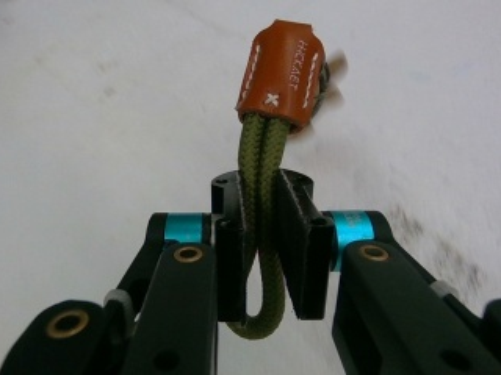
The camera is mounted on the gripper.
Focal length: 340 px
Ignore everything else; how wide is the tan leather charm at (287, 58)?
~19 mm
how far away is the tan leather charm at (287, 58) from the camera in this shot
~89 mm
